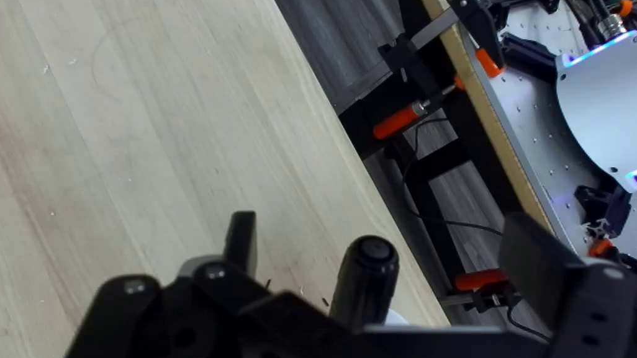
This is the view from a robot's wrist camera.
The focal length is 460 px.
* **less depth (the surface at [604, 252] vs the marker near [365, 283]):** marker near [365, 283]
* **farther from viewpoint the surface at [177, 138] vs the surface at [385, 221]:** surface at [385, 221]
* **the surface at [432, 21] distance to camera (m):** 0.562
